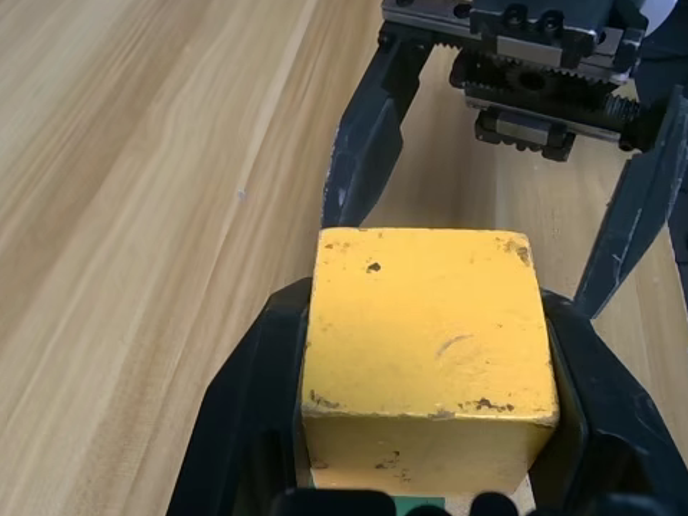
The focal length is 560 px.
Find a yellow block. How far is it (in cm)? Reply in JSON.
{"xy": [428, 381], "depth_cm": 8.9}
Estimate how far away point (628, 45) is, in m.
0.168
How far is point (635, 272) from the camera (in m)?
0.281
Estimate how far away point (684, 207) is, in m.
1.196
